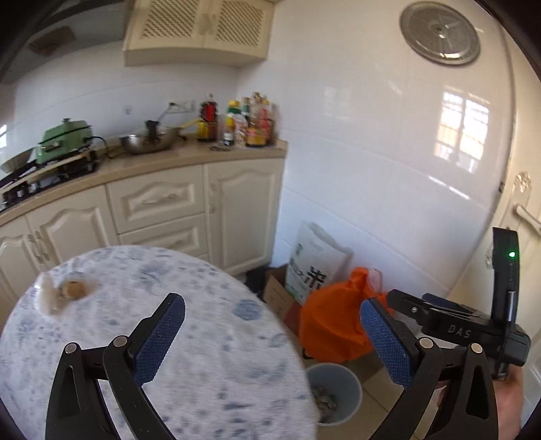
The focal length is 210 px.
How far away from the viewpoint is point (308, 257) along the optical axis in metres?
0.900

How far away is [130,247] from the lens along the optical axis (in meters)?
0.369

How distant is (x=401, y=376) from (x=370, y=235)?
778mm

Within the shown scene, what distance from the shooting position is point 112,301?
0.253 metres

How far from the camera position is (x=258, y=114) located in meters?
0.905

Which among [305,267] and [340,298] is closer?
[340,298]

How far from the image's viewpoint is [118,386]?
41 mm

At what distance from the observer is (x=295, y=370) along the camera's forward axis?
0.216 meters

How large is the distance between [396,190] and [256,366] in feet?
2.218

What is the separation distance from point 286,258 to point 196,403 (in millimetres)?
1088

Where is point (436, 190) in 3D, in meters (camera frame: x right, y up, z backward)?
(0.507, 0.148, -0.512)

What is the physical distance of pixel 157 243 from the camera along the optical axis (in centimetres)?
82.4

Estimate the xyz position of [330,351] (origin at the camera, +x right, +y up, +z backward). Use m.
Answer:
(0.201, -0.391, -0.655)

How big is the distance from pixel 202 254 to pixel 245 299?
0.768m

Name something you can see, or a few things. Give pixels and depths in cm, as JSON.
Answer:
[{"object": "round table", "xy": [202, 338], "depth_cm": 23.8}, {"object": "white printed bag", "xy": [314, 260], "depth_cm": 88.1}, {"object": "cream cabinet counter", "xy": [162, 162], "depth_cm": 68.2}]

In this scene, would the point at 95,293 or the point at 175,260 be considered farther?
the point at 175,260

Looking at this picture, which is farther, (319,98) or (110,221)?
(319,98)

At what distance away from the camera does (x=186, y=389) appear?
0.581 feet
